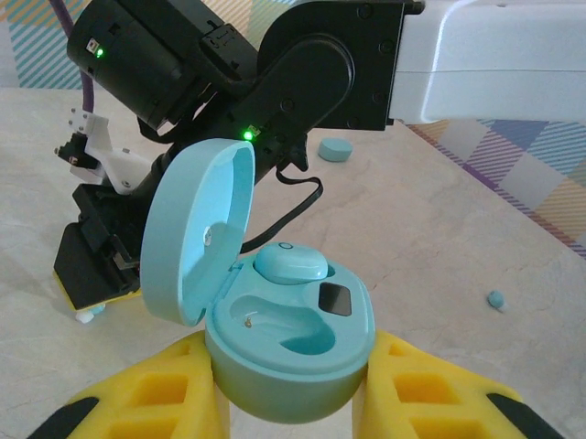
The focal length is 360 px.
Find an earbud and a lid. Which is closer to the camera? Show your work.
Earbud: at (286, 264), depth ≈ 9.7 cm
Lid: at (179, 251), depth ≈ 6.2 cm
Compare the depths: 6.2 < 9.7
Answer: lid
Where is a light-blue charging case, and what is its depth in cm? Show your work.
Location: (289, 358)
Opposite edges: (161, 180), (343, 404)
Size in the image = sqrt((343 - 161)^2 + (404 - 180)^2) = 289 px
Real size ≈ 5.7 cm
Depth = focal length * real size / size in the image = 360 * 5.7 / 289 = 7.1 cm
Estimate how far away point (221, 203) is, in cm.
10.7
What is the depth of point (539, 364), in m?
0.39
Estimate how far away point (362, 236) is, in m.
0.47
